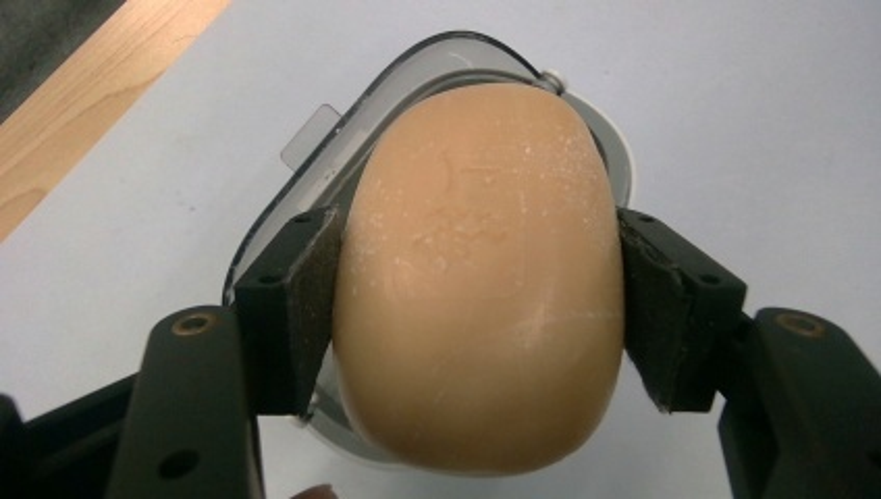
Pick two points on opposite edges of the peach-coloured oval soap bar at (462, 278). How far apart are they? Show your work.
Physical size ≈ 5.2 cm
Endpoints: (337, 278), (620, 278)
Size in the image = 620 − 337 = 283 px
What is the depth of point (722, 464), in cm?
16.6
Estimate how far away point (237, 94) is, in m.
0.197
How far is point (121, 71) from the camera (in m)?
0.223
